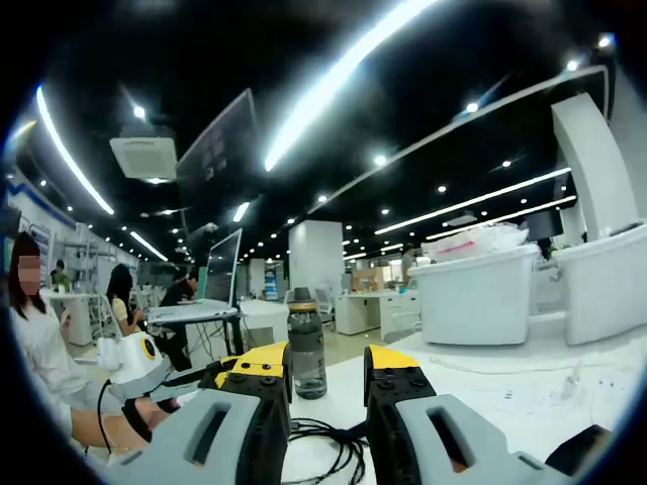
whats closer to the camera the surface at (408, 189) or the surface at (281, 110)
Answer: the surface at (281, 110)
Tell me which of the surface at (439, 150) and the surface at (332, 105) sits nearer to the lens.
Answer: the surface at (332, 105)
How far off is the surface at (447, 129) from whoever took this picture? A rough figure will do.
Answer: approx. 2.2 m
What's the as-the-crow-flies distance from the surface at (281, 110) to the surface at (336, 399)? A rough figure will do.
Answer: approx. 2.6 m
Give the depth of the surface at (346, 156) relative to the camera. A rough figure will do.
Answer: approx. 3.3 m
